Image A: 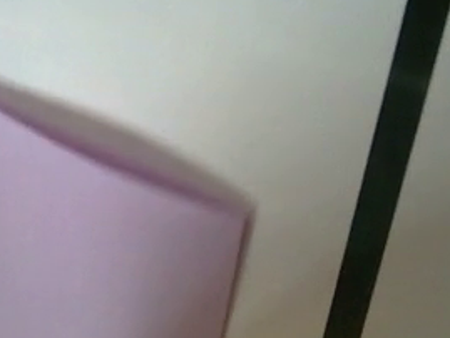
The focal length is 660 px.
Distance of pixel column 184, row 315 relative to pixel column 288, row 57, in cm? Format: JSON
{"estimate_cm": 4}
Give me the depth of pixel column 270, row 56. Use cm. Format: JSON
{"estimate_cm": 7}
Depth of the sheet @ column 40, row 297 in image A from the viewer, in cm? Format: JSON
{"estimate_cm": 10}
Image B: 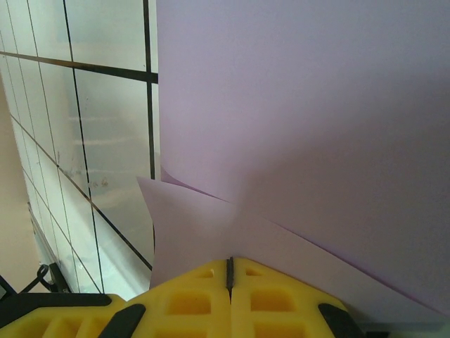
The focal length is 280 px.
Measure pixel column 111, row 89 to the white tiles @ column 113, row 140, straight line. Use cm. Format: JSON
{"estimate_cm": 3}
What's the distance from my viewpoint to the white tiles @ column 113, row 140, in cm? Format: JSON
{"estimate_cm": 16}
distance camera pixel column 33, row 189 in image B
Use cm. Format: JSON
{"estimate_cm": 47}
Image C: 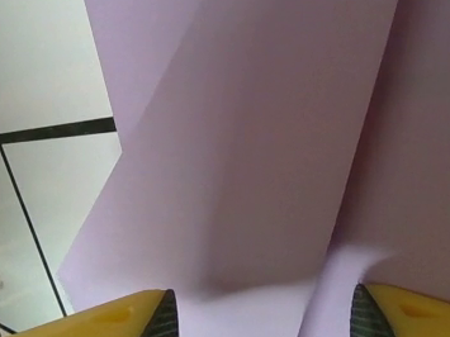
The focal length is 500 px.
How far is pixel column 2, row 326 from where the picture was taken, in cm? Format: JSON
{"estimate_cm": 28}
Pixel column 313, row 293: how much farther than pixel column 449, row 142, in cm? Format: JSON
{"estimate_cm": 3}
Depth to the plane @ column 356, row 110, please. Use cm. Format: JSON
{"estimate_cm": 8}
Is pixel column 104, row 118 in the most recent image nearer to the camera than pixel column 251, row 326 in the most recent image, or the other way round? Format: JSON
{"estimate": "pixel column 251, row 326 in the most recent image"}
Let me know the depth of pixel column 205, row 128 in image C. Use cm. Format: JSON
{"estimate_cm": 9}
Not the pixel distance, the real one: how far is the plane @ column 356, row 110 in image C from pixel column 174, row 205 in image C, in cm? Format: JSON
{"estimate_cm": 4}
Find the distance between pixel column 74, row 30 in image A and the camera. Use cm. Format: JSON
{"estimate_cm": 9}
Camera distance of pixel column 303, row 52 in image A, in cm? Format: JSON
{"estimate_cm": 7}
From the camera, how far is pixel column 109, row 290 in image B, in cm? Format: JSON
{"estimate_cm": 24}
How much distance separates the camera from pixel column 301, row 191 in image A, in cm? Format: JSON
{"estimate_cm": 7}
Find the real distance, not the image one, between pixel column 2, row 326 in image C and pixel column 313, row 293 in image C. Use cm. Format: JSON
{"estimate_cm": 23}
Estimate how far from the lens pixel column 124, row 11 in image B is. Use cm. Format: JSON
{"estimate_cm": 11}
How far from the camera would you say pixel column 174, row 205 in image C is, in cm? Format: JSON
{"estimate_cm": 10}
